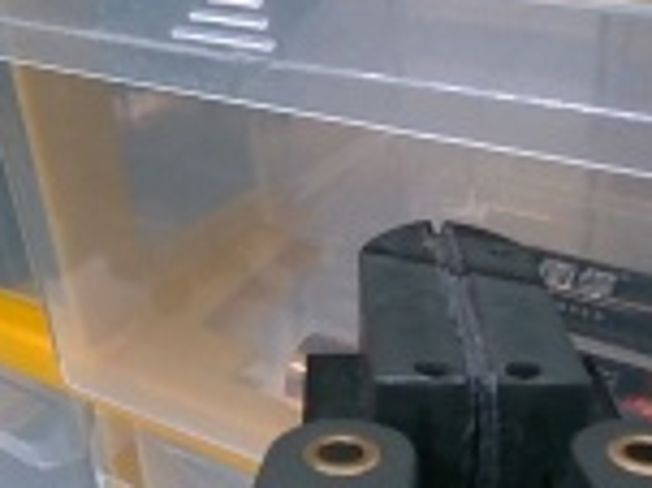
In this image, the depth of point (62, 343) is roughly 17.5 centimeters.
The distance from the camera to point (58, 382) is 18.3 centimeters.
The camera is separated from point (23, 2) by 10.7 centimeters.
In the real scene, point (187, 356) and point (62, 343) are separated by 2.4 centimeters, point to point.
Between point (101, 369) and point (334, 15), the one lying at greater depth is point (101, 369).
